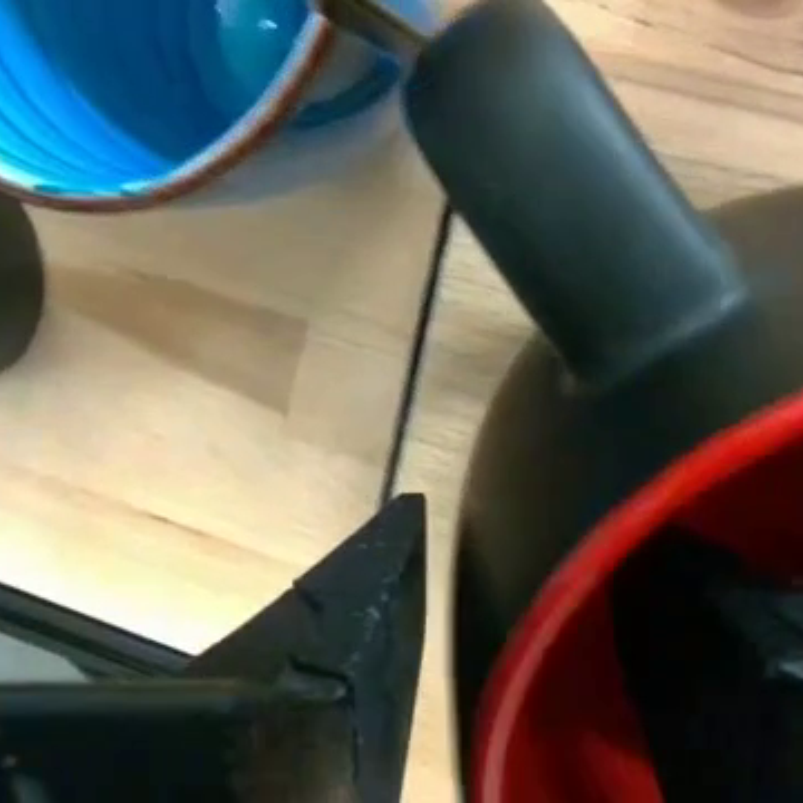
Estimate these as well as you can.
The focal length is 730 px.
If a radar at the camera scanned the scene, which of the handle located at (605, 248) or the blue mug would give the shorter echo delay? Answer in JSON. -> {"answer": "the handle"}
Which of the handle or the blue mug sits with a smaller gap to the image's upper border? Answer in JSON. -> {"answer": "the blue mug"}
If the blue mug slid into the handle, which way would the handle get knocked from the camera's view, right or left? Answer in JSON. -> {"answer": "right"}
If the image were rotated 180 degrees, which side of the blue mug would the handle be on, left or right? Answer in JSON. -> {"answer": "left"}
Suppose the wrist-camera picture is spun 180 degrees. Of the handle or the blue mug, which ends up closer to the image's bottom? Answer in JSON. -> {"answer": "the blue mug"}
